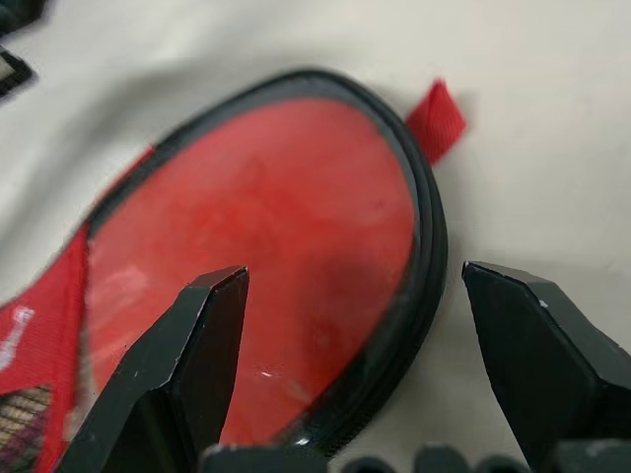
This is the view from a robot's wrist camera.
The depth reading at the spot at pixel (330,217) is thirteen centimetres.
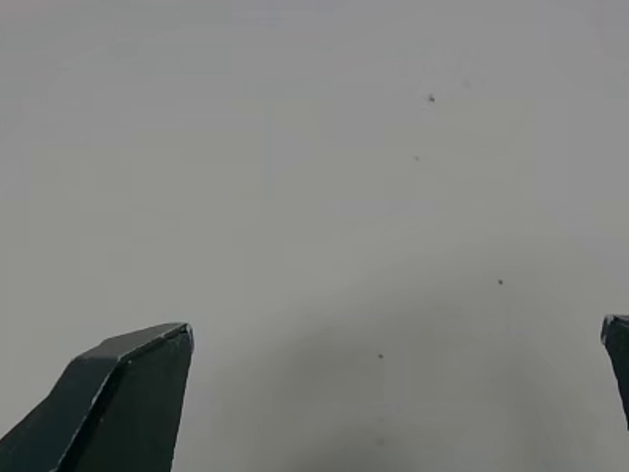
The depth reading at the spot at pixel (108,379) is seven centimetres.
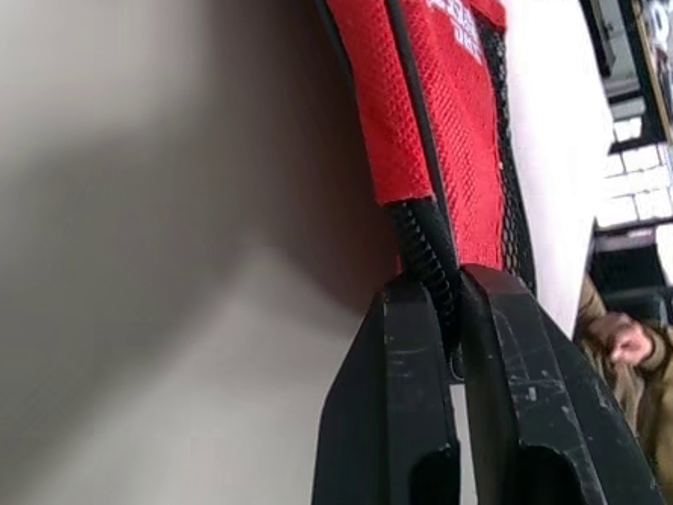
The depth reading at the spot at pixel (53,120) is eleven centimetres.
